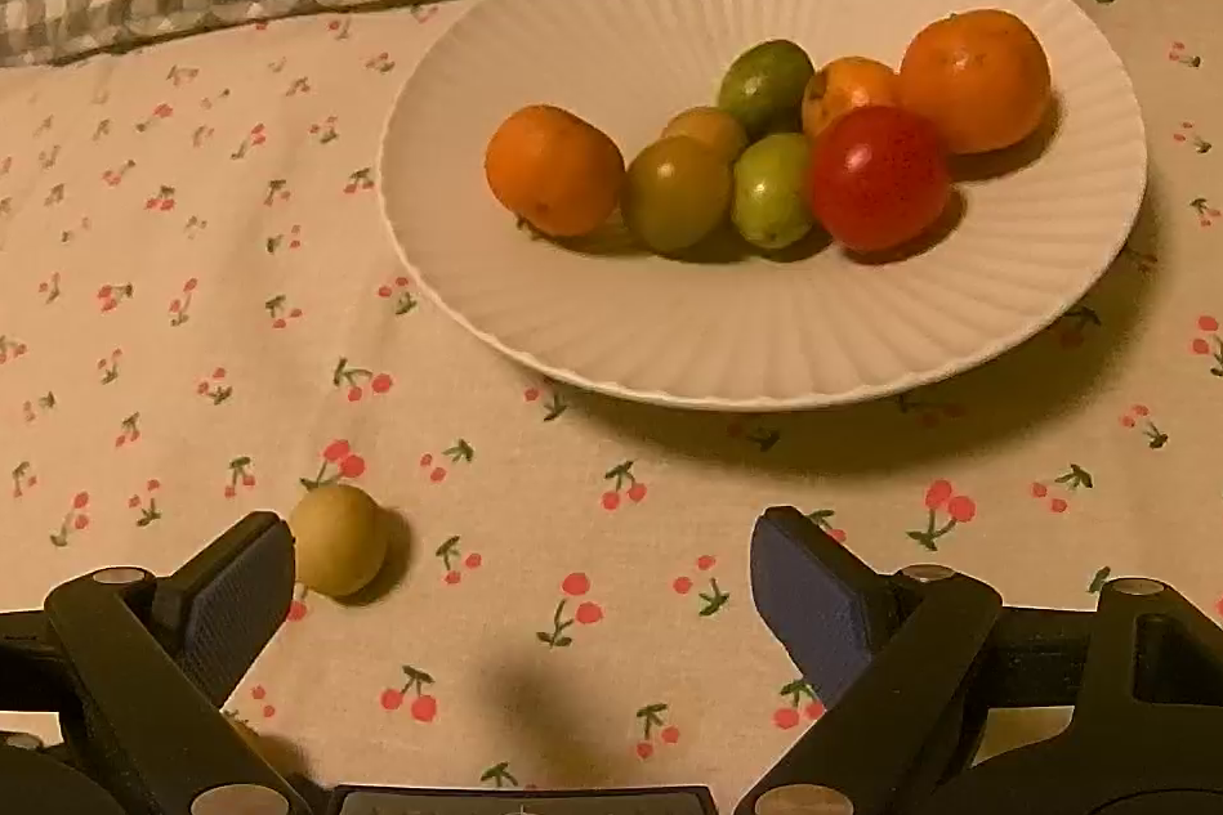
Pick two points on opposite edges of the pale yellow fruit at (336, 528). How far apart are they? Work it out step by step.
Actual size: about 2.7 cm
Edges: (331, 484), (346, 598)
Size in the image = sqrt((346 - 331)^2 + (598 - 484)^2) = 115 px
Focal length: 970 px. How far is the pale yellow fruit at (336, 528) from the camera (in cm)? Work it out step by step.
Distance = focal length * actual size / size in the image = 970 * 2.7 / 115 = 22.8 cm
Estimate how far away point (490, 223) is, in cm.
25.5
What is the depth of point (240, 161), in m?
0.338
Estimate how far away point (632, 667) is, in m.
0.192
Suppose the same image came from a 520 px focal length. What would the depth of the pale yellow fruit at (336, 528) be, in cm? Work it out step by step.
Distance = focal length * actual size / size in the image = 520 * 2.7 / 115 = 12.2 cm
